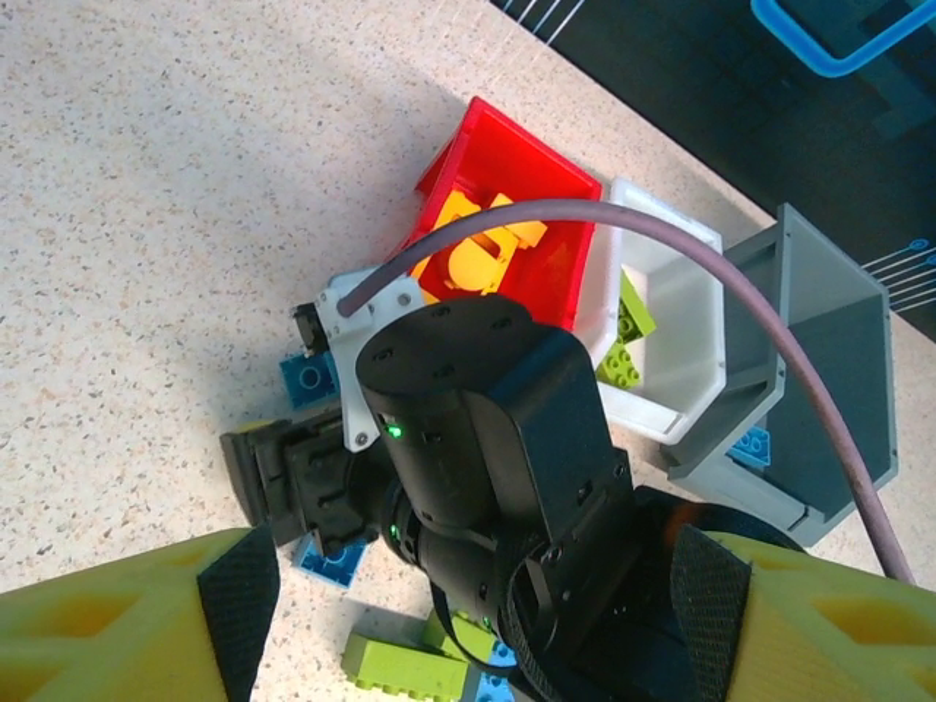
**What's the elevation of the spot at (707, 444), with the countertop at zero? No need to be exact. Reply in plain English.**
It's 60 millimeters up.

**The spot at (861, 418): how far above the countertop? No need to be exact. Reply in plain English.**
Its height is 93 millimeters.

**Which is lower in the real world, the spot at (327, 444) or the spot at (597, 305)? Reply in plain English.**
It's the spot at (597, 305).

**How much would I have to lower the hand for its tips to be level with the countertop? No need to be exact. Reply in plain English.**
The drop is 268 millimeters.

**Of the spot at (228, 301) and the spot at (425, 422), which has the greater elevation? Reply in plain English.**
It's the spot at (425, 422).

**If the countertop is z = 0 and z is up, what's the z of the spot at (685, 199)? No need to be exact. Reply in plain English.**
Its height is 0 millimeters.

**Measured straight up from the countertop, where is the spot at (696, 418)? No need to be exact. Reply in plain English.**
It's 52 millimeters up.

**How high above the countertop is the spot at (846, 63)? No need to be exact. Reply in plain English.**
Its height is 161 millimeters.

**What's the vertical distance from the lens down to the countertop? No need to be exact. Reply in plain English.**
It's 354 millimeters up.

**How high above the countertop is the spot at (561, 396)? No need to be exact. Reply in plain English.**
Its height is 234 millimeters.

